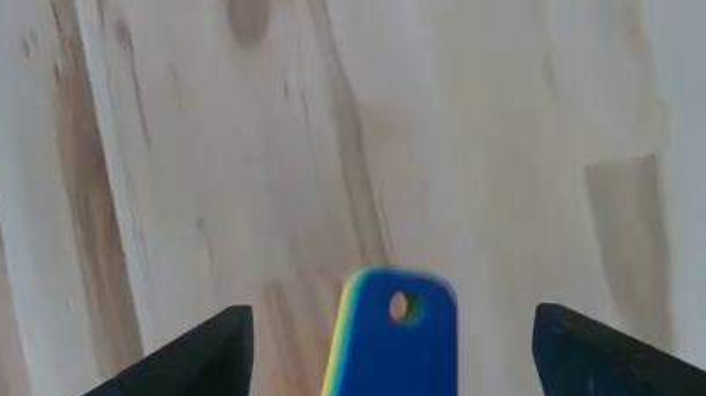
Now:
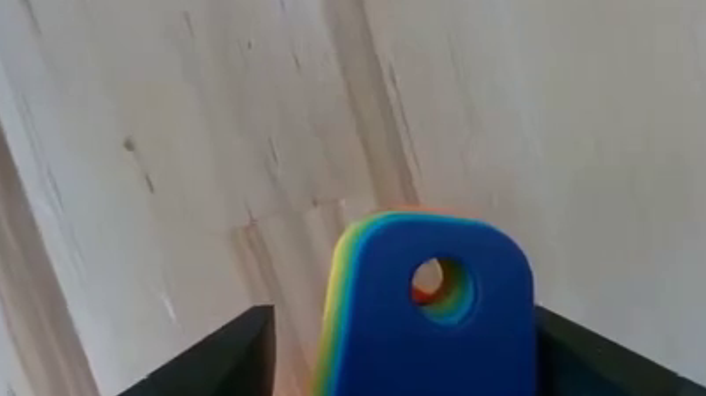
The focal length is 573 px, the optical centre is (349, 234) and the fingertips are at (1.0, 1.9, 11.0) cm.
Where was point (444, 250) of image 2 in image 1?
[407, 290]
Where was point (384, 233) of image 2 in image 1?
[378, 280]
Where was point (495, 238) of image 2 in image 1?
[439, 287]
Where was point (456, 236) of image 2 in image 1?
[418, 285]
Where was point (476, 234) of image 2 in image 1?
[429, 284]
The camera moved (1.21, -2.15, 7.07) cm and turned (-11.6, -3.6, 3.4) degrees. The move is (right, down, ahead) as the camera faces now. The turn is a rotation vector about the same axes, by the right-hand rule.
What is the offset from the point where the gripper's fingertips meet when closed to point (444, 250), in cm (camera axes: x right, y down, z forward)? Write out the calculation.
Match in image 1: (407, 290)
Lens distortion: small
Without the rotation = (407, 290) rotated by (11.6, 3.6, -3.4) degrees = (444, 169)
Parallax in y = 169 − 250 = -81 px
Pixels from centre = 169 − 234 = -65 px
Depth = (focal length × move down − pixels from centre × move ahead) / parallax = (573 × (-2.15) − (-65) × 7.07) / (-81) = (-1231.95 − (-459.55)) / (-81) = -772.4 / (-81) = 9.5 cm
Right of the camera = (x − centre x) × depth / focal length = (444 − 349) × 9.5 / 573 = 1.6 cm
Down from the camera = (y − centre y) × depth / focal length = (250 − 234) × 9.5 / 573 = 0.3 cm
Offset = (right, down, depth) − fingertips = (1.6, 0.3, 9.5) − (1.0, 1.9, 11.0) = (0.6, -1.6, -1.5) cm
Is that point where the fingertips would close? no
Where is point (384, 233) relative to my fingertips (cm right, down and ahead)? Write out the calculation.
Match in image 1: (378, 280)
Lens distortion: small
Without the rotation = (378, 280) rotated by (11.6, 3.6, -3.4) degrees = (414, 161)
Parallax in y = 161 − 233 = -72 px
Pixels from centre = 161 − 234 = -73 px
Depth = (focal length × move down − pixels from centre × move ahead) / parallax = (573 × (-2.15) − (-73) × 7.07) / (-72) = (-1231.95 − (-516.11)) / (-72) = -715.84 / (-72) = 9.9 cm
Right of the camera = (x − centre x) × depth / focal length = (384 − 349) × 9.9 / 573 = 0.6 cm
Down from the camera = (y − centre y) × depth / focal length = (233 − 234) × 9.9 / 573 = 0.0 cm
Offset = (right, down, depth) − fingertips = (0.6, 0.0, 9.9) − (1.0, 1.9, 11.0) = (-0.4, -1.9, -1.1) cm
Is that point where the fingertips would close? no
